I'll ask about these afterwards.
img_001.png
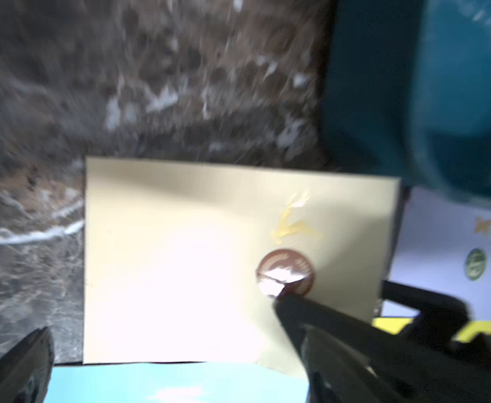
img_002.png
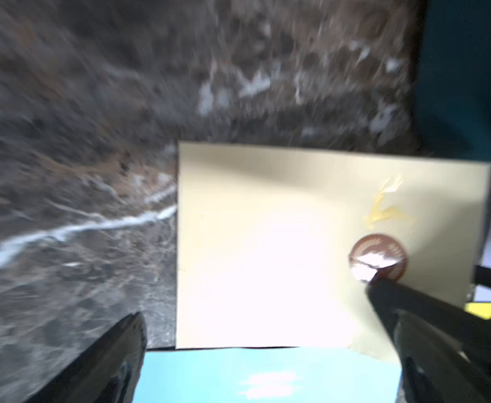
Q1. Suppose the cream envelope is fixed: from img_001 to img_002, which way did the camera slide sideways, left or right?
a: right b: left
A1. b

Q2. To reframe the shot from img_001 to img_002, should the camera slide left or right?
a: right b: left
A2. b

